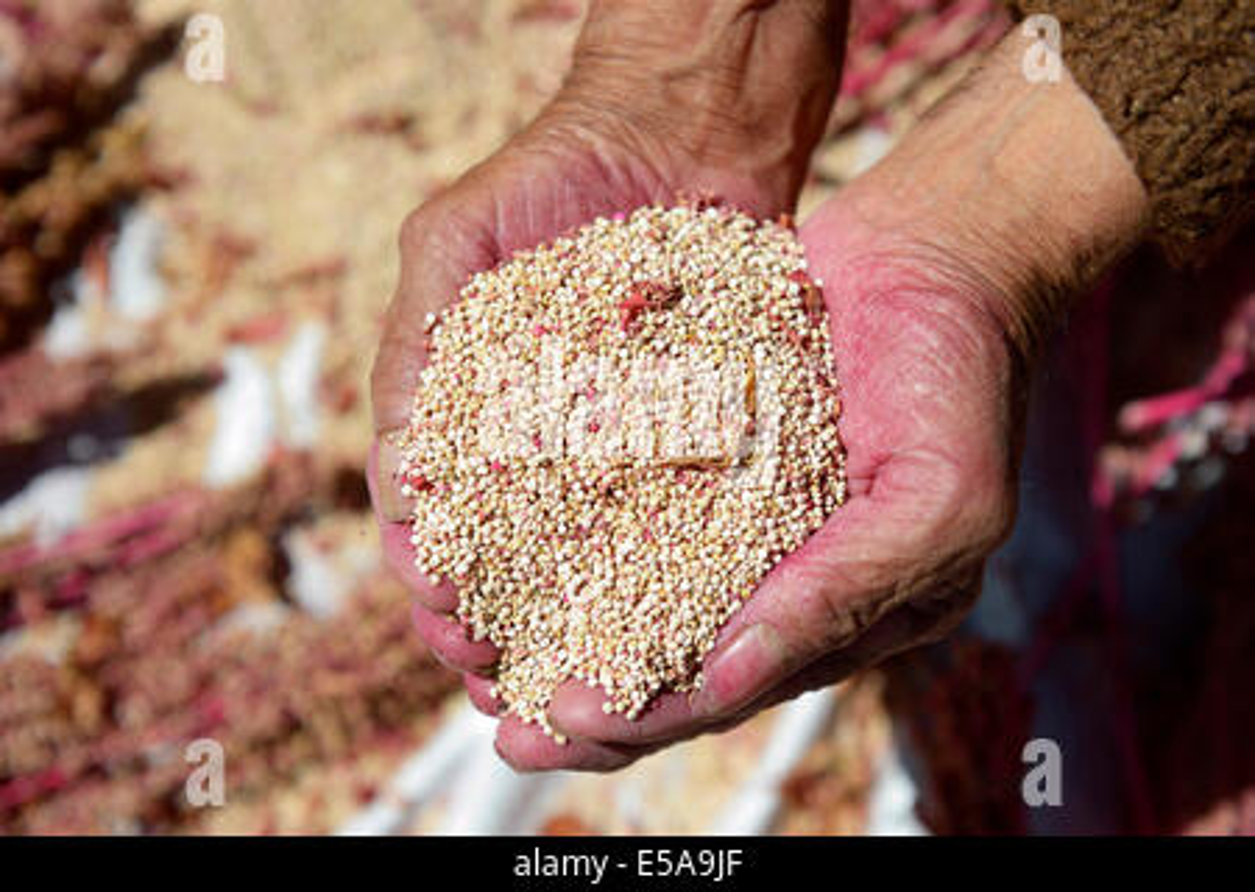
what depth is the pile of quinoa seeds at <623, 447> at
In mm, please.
It's roughly 341 mm from the lens.
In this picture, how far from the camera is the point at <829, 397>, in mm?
The point at <829, 397> sits about 352 mm away.
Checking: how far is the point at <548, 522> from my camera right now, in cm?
Around 34.5 cm.
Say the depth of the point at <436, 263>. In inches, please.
About 14.3 in.
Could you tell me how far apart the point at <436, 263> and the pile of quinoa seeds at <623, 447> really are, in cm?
My estimate is 7.0 cm.
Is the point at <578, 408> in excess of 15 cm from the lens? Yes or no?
yes
